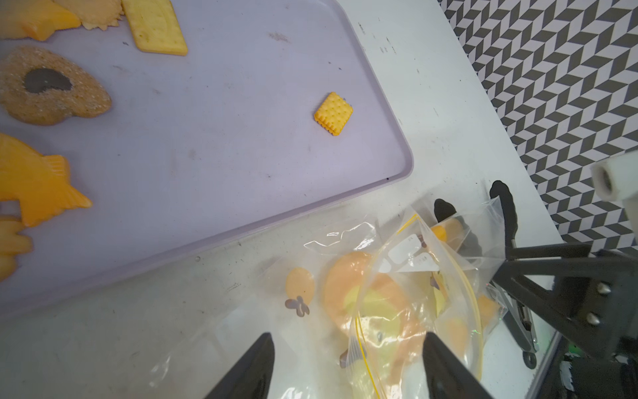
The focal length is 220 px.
For the point at x=79, y=278 and the point at x=405, y=195, whose distance to the camera is larger?
Answer:
point at x=405, y=195
What's the distance from my viewpoint to the point at x=359, y=199 (cm)? Number only.
Answer:
25.6
ok so the point at x=270, y=277 and the point at x=376, y=16, which one is further away from the camera in this shot
Answer:
point at x=376, y=16
How far is the point at x=370, y=88 from where the picture was taken (cm)? Number only.
Answer:
32.8
Tell me how far into the scene the point at x=437, y=380 sits, measured from the camera. Measure in cm. Number only.
Answer:
7.6
